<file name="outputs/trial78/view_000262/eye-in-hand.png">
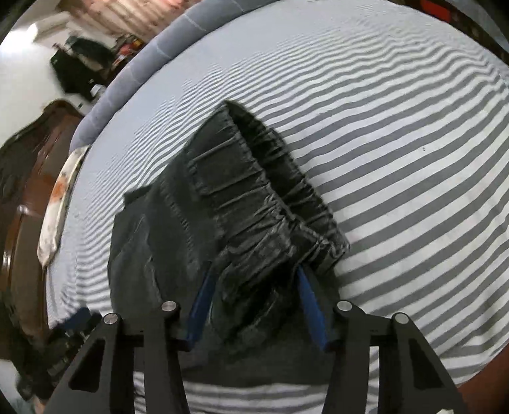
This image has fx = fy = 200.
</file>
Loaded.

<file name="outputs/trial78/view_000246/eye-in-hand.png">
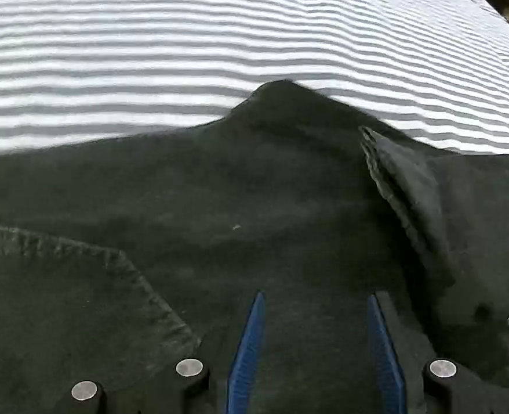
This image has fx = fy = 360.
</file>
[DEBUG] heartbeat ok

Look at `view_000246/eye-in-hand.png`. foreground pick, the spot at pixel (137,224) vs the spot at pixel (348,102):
The spot at pixel (137,224).
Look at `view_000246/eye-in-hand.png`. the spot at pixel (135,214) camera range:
0.17m.
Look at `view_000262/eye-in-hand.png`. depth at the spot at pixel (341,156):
0.15m.
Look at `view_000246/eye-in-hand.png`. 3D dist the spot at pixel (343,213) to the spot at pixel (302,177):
0.03m.
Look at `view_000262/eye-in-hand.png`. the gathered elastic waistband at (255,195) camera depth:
0.12m.
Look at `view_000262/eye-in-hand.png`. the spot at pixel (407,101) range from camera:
0.13m.
